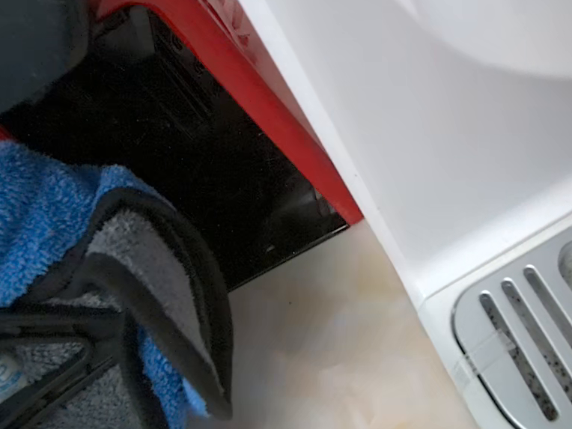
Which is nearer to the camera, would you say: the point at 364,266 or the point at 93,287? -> point at 93,287
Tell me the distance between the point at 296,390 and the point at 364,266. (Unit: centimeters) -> 6.0
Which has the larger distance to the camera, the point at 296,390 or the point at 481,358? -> point at 296,390
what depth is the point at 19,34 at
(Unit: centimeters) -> 14.7
